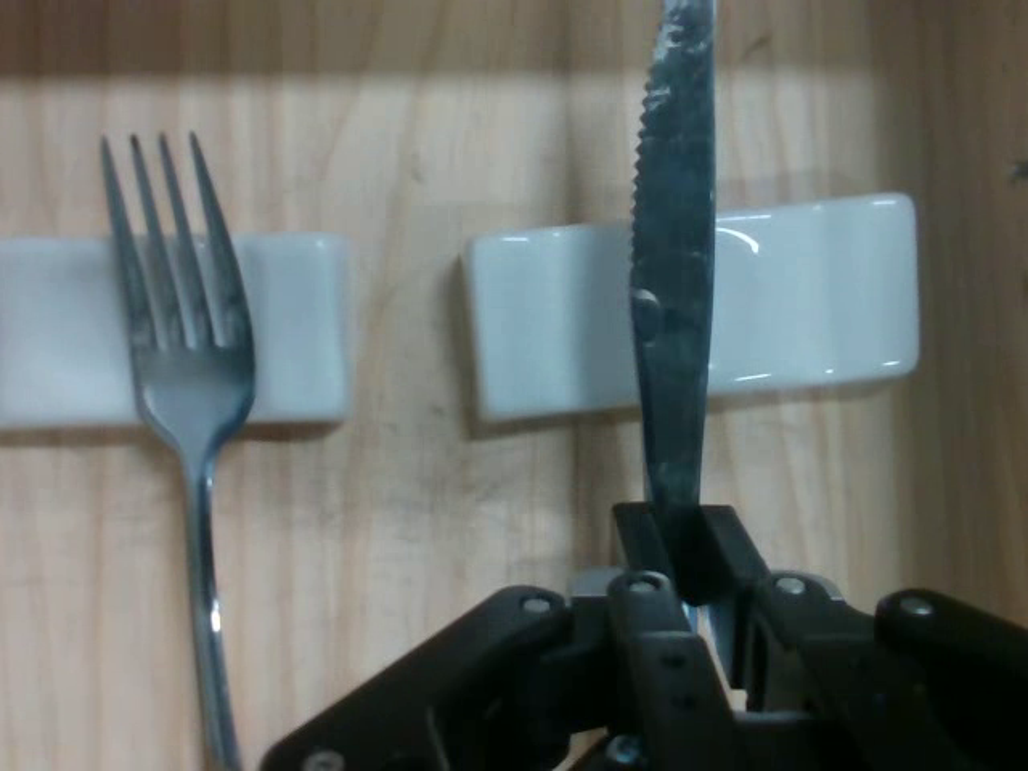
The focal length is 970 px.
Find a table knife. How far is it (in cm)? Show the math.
Position in the image: (673, 273)
Edge pixels: (632, 256), (714, 259)
Size in pixels = sqrt((714 - 632)**2 + (259 - 256)**2) = 82 px
Actual size ~ 1.5 cm
Depth = focal length * actual size / size in pixels = 970 * 1.5 / 82 = 17.7 cm
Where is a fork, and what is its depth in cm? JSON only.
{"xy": [182, 344], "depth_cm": 21.3}
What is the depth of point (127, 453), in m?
0.23
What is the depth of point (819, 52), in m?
0.24
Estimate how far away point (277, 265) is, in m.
0.22
